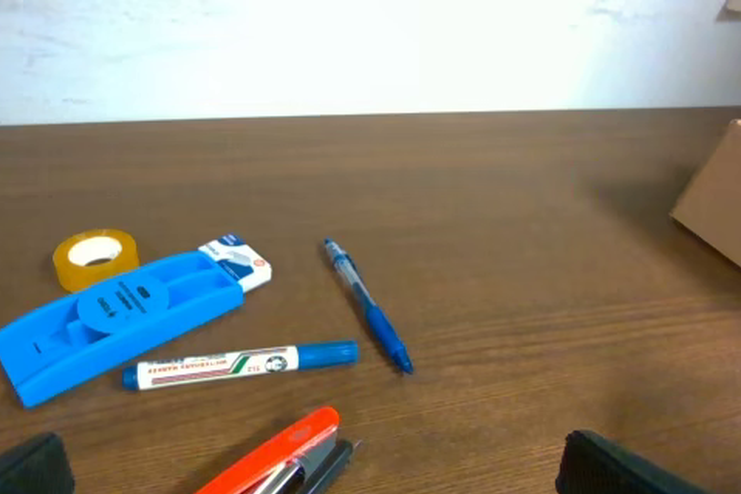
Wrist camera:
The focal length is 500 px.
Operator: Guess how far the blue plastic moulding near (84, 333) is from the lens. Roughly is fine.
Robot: Approximately 0.29 m
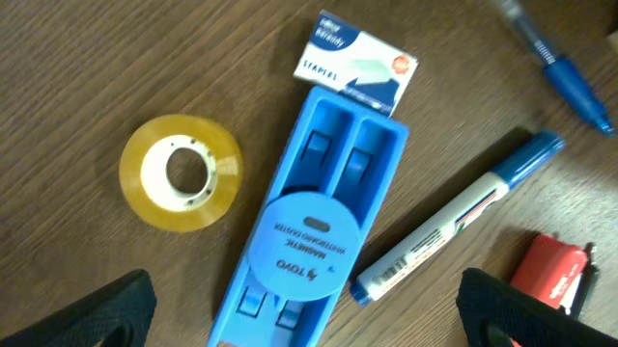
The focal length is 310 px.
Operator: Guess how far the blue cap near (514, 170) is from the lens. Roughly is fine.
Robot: Approximately 0.17 m
